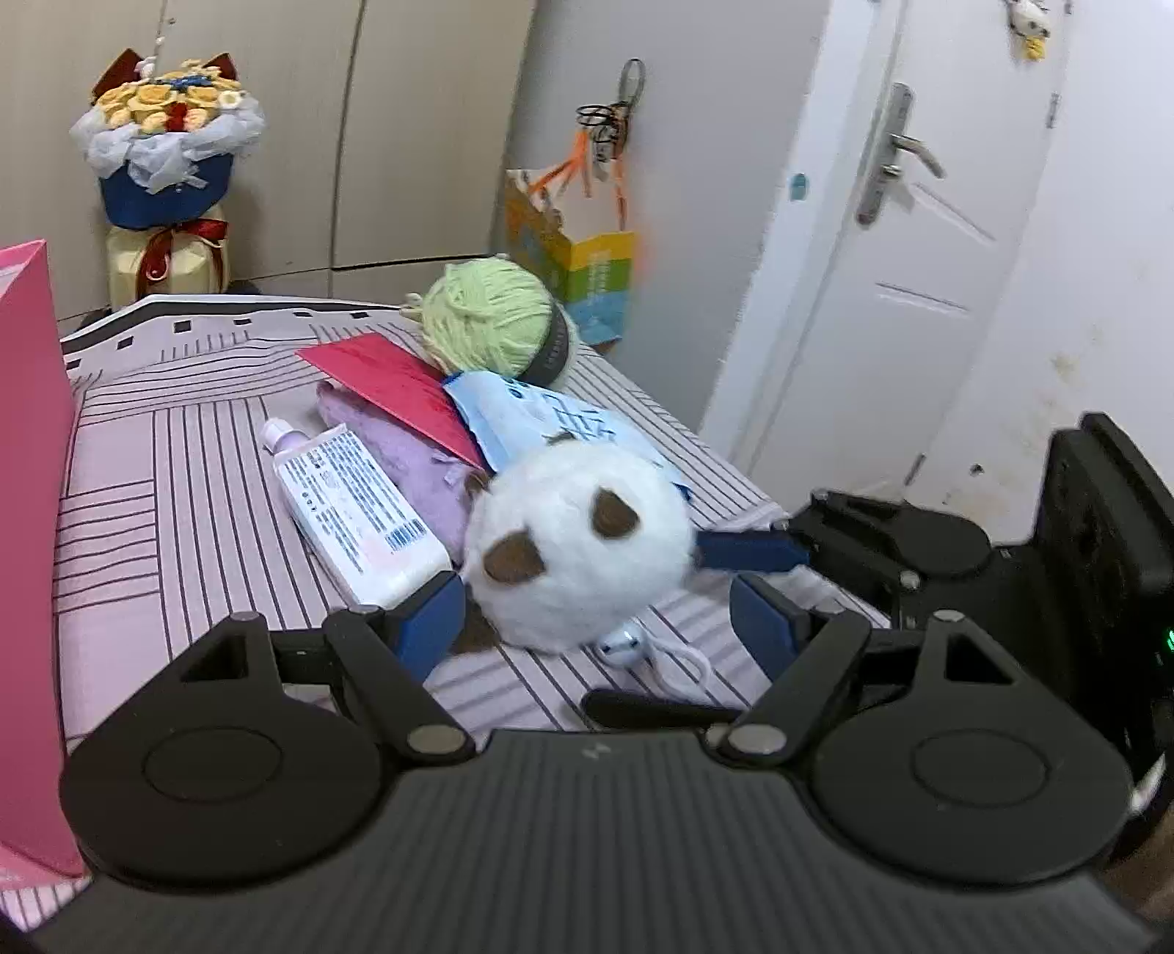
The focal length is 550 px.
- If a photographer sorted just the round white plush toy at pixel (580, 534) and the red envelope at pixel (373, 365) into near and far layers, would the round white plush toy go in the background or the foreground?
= the foreground
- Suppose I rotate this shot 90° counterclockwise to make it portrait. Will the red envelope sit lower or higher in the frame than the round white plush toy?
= lower
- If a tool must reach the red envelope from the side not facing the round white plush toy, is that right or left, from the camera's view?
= left
